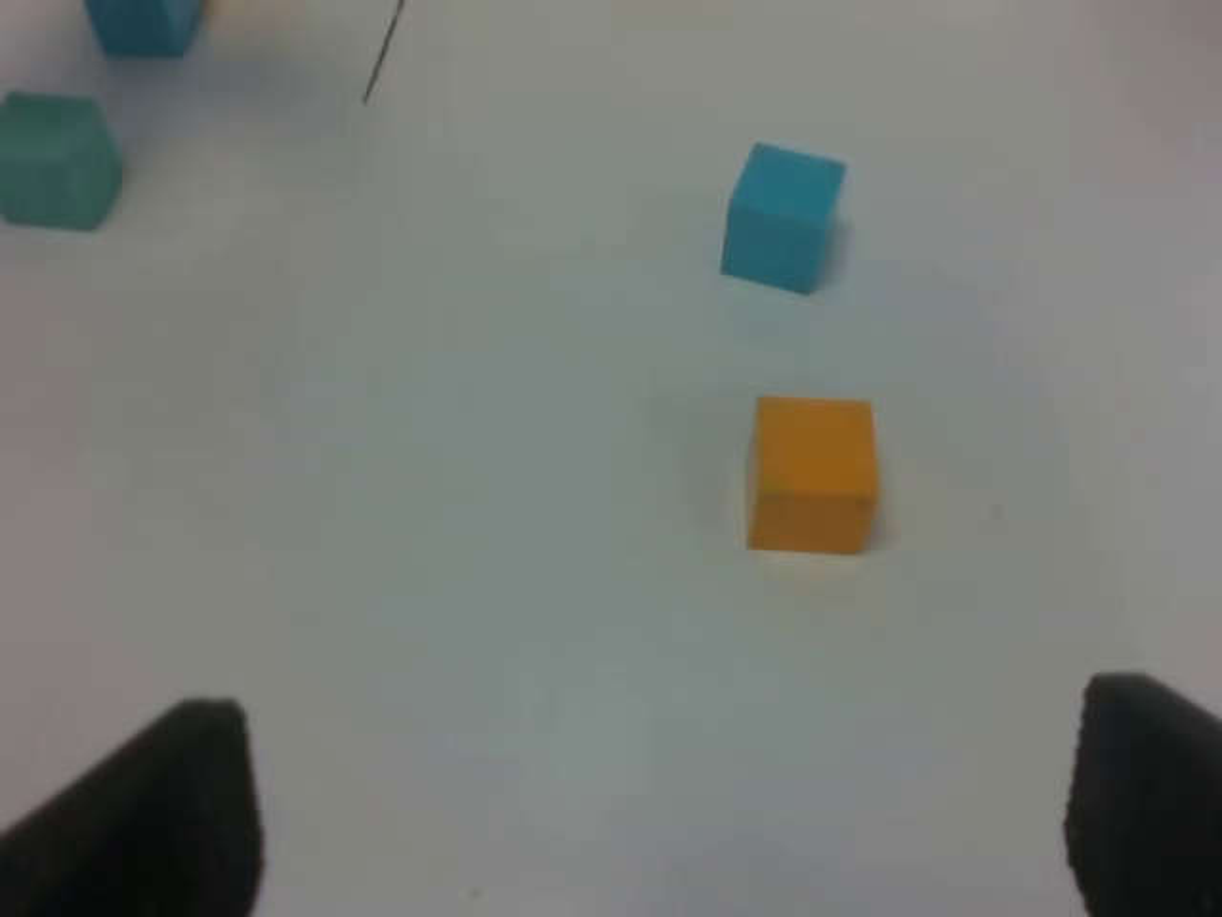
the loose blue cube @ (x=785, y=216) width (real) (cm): 4
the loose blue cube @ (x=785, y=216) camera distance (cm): 47
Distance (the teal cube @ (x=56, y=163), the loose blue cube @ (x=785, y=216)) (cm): 30
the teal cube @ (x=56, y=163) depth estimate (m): 0.48
